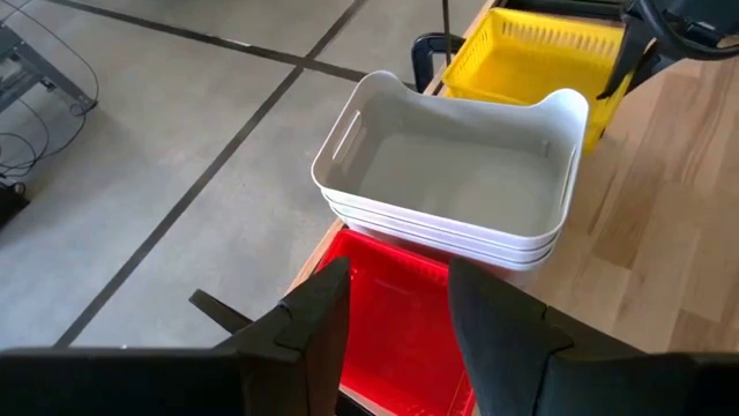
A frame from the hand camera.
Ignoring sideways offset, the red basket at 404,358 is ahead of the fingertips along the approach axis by 8 inches.
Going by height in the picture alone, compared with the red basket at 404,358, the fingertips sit higher.
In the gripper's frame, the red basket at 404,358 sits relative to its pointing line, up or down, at 8 inches down.
